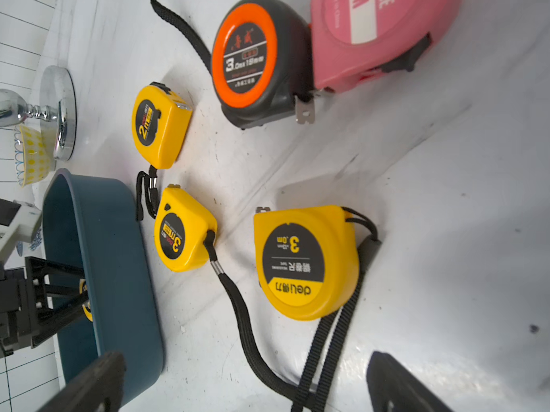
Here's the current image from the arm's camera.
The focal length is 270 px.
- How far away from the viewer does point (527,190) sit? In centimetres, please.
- 10.8 centimetres
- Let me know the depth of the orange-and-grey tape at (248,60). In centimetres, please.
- 13.7 centimetres
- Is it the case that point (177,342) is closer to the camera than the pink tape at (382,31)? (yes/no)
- no
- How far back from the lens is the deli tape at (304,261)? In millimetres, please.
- 133 millimetres
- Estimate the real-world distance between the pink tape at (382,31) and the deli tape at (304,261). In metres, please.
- 0.097 metres
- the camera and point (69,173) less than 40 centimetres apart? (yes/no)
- yes
